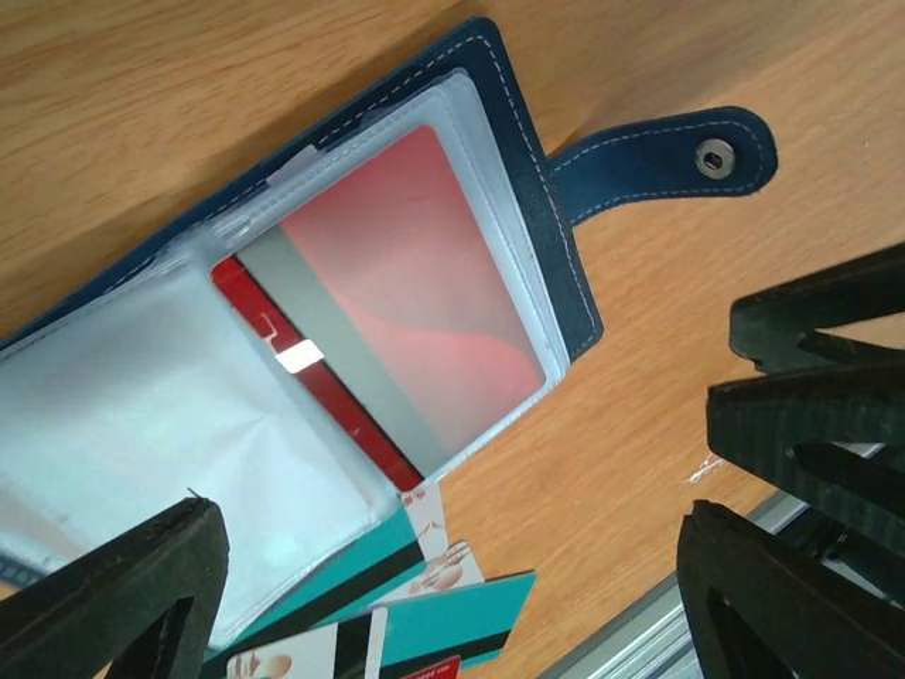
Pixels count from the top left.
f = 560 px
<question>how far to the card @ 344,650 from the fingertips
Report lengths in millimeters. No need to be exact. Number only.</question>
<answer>131</answer>
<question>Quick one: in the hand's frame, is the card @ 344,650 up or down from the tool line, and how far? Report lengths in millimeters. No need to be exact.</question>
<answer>down 113</answer>
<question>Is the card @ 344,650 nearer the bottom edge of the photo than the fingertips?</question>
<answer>yes</answer>
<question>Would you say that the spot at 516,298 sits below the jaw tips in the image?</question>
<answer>no</answer>
